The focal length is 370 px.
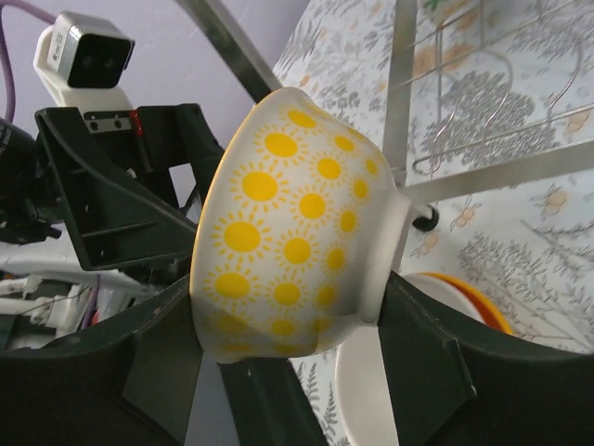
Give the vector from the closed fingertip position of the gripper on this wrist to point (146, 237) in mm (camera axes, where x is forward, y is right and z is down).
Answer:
(71, -90, -13)

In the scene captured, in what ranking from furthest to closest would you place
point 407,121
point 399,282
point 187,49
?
point 187,49, point 407,121, point 399,282

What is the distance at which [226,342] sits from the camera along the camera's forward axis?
0.12 m

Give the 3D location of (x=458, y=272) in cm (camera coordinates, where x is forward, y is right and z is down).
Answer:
(27.8, 12.3, 3.5)

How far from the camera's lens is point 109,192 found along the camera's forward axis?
21.9 cm

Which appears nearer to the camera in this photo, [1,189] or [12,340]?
[1,189]

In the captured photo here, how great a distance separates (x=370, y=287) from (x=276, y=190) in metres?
0.05

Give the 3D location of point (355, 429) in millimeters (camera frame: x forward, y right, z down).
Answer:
(231, 37, 129)

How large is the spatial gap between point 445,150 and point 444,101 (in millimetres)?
54

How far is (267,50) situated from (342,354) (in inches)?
25.03

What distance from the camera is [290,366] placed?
1.291 ft

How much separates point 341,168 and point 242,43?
13.1 centimetres

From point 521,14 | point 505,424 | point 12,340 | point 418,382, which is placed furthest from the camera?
point 12,340

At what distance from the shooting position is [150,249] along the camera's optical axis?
0.22 meters

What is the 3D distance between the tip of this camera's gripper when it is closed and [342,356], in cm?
13.7

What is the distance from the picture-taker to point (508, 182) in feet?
0.88

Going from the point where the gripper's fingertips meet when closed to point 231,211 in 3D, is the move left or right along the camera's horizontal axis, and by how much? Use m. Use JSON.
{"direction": "left", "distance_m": 0.018}

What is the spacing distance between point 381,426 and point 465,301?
0.333 ft

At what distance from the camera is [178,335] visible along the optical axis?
10.1cm

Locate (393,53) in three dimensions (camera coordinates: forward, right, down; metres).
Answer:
(0.422, 0.113, -0.202)

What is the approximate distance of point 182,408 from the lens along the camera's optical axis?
10.4cm

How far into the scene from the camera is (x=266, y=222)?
0.11 m

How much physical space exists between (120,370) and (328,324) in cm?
6.9

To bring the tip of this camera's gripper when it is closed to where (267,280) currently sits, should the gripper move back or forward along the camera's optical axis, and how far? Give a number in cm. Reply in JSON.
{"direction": "back", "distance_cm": 3.9}

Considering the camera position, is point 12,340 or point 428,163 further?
point 12,340

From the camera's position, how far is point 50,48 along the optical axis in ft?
0.77

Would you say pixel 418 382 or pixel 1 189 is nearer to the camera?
pixel 418 382
